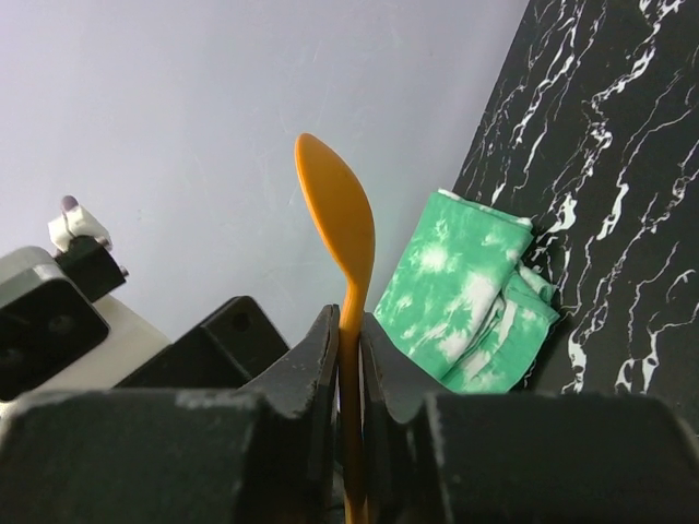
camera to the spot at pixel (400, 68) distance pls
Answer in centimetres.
around 63.5 cm
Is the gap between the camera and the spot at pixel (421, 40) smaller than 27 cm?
no
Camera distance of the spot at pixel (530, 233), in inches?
around 17.2 in
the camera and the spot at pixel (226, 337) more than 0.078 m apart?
yes
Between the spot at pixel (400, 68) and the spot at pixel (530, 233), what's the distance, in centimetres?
around 34.7 cm
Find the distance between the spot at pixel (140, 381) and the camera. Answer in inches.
around 6.3 in
